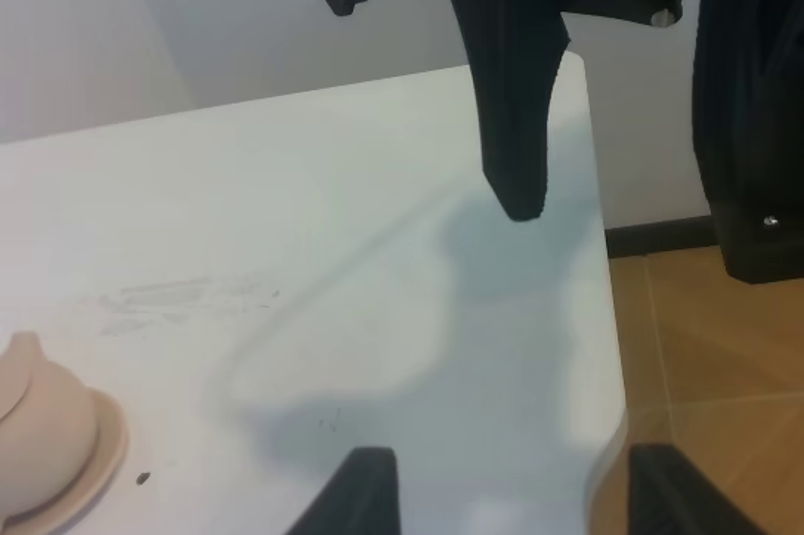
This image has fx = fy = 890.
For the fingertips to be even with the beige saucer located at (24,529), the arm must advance 225 millimeters.
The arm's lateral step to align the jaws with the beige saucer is 208 millimeters left.
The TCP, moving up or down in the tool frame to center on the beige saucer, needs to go 201 millimeters down.
